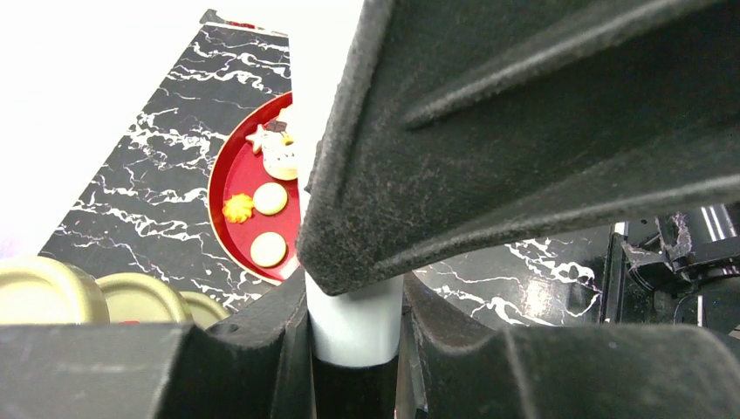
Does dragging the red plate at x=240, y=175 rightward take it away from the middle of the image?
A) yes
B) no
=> B) no
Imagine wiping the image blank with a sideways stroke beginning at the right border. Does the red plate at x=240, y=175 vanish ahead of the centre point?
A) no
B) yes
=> A) no
